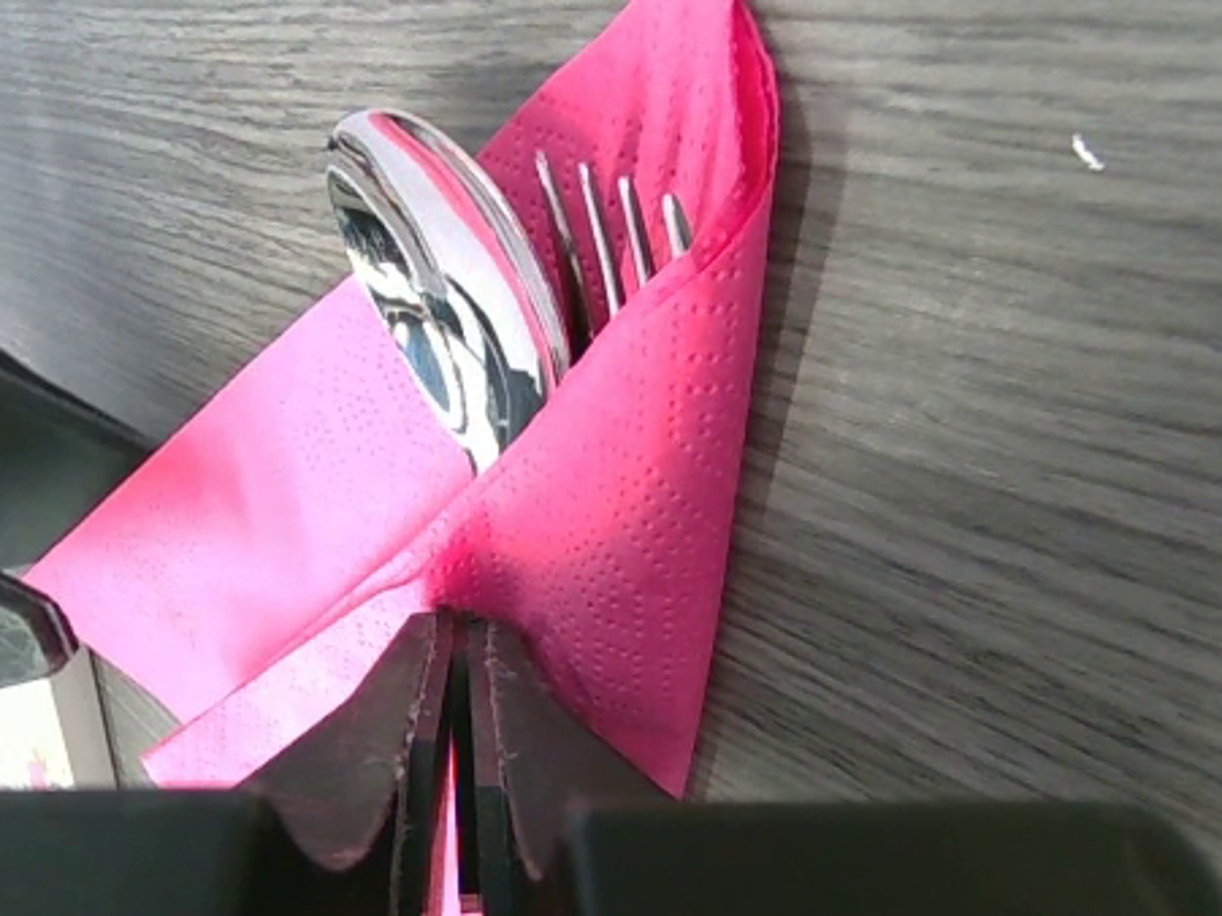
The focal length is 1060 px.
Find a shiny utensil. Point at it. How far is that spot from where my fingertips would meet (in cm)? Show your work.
Where the fingertips would meet: at (458, 647), depth ≈ 14.9 cm
Shiny utensil: at (440, 256), depth ≈ 11.4 cm
Forward = object depth − fingertip depth = 11.4 − 14.9 = -3.5 cm
Right of the fingertips ≈ -0.1 cm
Down from the fingertips ≈ -4.6 cm
Straight-line distance = √(forward² + right² + down²) = √((-3.5)² + (-0.1)² + (-4.6)²) = 5.8 cm
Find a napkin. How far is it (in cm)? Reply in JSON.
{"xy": [247, 573], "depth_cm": 19.7}
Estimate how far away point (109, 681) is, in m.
0.306
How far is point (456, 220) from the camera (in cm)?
11.1
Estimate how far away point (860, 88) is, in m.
0.092
